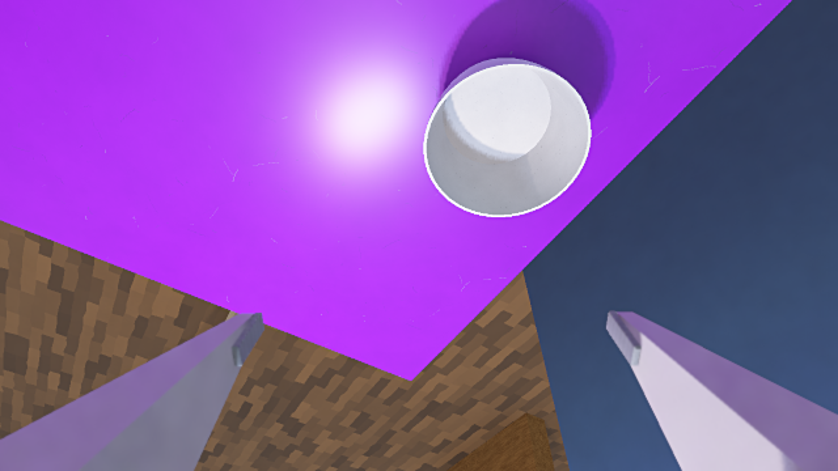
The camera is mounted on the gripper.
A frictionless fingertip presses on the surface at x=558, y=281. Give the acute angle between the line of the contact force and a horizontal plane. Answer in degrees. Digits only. 0
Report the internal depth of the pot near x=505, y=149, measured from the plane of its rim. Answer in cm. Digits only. 7.9
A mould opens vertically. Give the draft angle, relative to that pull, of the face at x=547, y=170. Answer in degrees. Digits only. 12
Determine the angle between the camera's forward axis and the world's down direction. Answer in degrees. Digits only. 37
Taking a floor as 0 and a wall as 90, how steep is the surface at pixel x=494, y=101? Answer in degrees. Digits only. 0
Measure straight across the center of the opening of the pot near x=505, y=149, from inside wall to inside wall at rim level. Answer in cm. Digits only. 14.5
